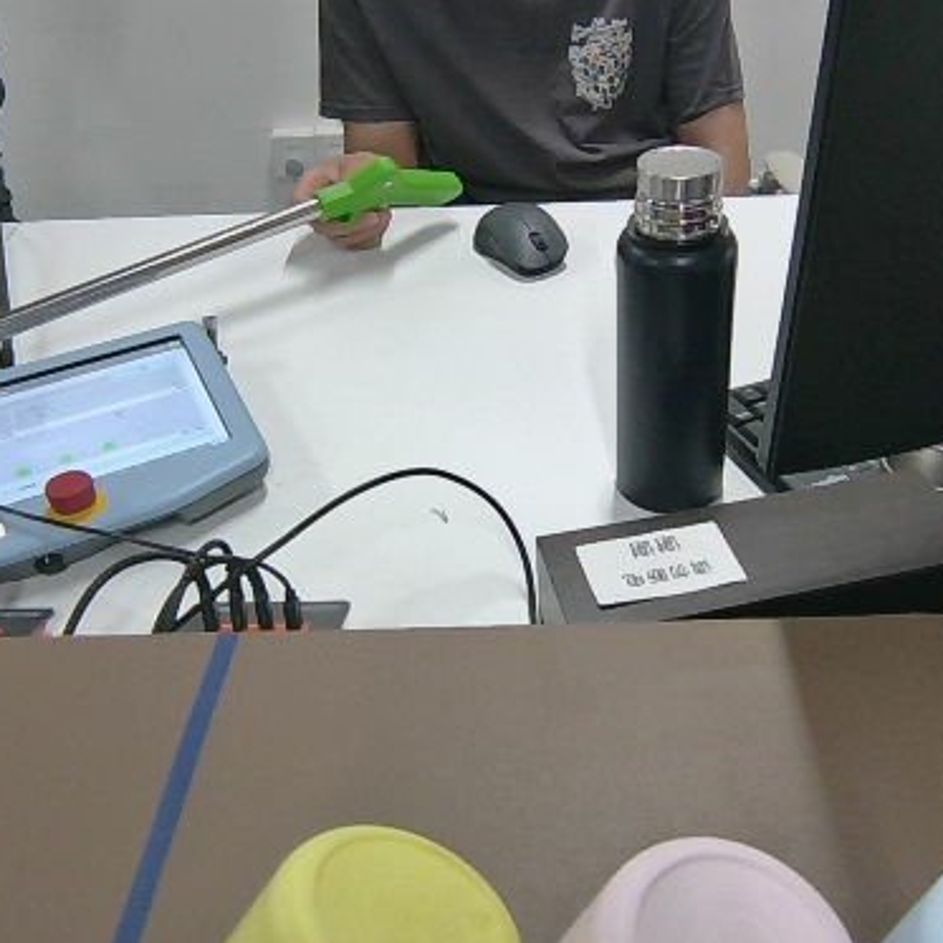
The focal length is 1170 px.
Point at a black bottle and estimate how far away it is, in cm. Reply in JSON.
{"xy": [673, 254], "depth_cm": 65.7}
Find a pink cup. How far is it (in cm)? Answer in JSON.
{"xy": [714, 903], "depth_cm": 23.7}
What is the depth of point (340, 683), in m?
0.50
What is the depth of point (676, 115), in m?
1.33
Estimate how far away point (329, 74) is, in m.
1.35
